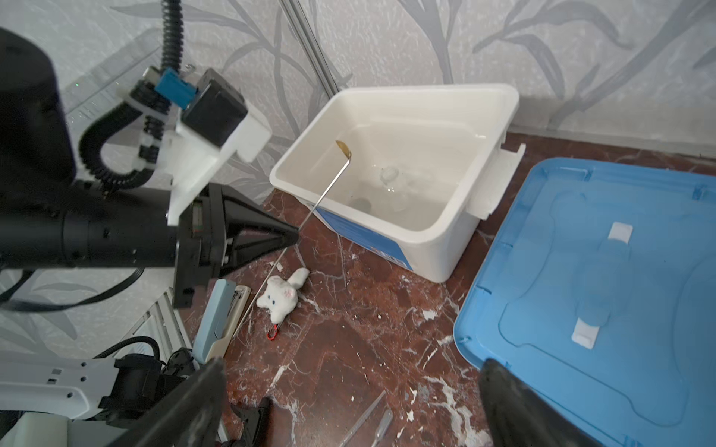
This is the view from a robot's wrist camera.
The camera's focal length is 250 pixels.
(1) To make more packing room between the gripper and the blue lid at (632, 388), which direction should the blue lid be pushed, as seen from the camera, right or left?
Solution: right
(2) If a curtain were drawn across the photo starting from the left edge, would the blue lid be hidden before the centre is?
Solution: no
